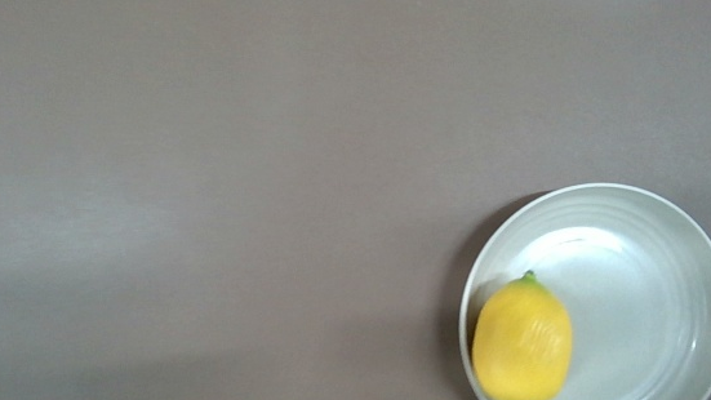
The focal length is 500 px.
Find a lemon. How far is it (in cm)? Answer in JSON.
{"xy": [521, 345], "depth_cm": 30.9}
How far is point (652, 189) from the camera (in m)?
0.369
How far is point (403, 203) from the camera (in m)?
0.362
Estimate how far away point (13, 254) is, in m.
0.351
